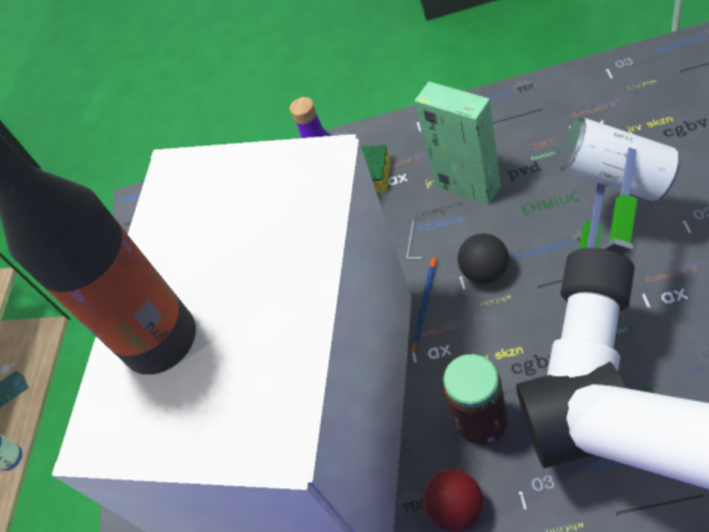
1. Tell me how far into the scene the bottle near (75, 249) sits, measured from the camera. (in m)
0.562 m.
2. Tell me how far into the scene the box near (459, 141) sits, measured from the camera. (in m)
1.040 m.
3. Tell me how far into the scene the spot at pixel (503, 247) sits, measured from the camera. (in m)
1.026 m.
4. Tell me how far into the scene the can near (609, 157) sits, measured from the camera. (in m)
0.916 m.
